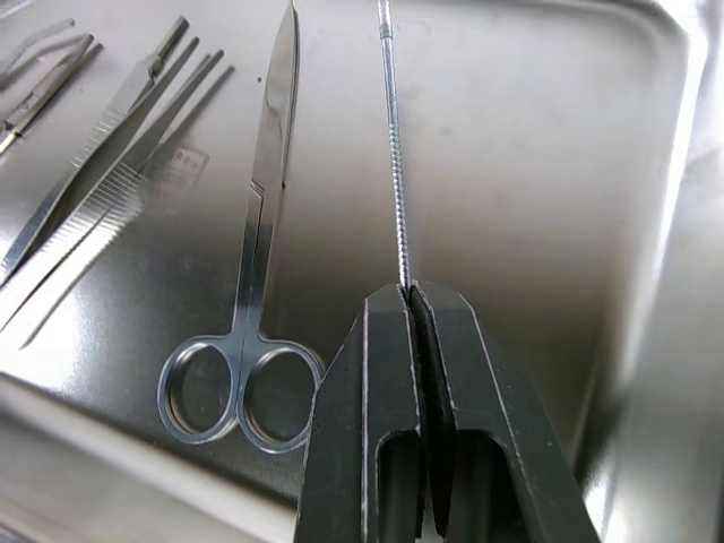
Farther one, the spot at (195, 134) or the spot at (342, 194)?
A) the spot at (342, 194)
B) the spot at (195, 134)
B
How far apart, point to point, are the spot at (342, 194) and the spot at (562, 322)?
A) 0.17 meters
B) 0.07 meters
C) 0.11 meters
B
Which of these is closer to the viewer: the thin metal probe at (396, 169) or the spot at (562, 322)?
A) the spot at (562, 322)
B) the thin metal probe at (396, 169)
A
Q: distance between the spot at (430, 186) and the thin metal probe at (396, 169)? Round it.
0.01 meters
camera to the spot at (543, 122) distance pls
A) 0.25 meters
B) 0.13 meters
B
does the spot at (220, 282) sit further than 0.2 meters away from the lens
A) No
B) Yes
A
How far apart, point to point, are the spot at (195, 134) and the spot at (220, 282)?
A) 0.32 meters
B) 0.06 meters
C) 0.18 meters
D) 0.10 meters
B
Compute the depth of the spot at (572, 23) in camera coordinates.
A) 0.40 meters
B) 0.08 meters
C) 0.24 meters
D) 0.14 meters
D
